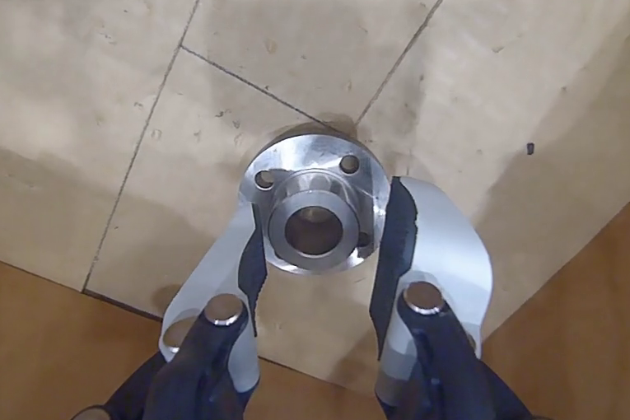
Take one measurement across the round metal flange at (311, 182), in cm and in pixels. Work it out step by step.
Physical span ~ 4.9 cm
Opposite edges: (291, 134), (348, 268)
Apparent span = sqrt((348 - 291)**2 + (268 - 134)**2) = 146 px
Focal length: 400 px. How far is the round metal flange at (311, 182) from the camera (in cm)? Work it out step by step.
Distance = focal length * physical span / apparent span = 400 * 4.9 / 146 = 13.4 cm
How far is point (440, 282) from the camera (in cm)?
9.6
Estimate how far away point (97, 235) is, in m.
0.148
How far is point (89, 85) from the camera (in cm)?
12.1
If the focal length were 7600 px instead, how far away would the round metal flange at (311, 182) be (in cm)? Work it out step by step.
Distance = focal length * physical span / apparent span = 7600 * 4.9 / 146 = 255.1 cm
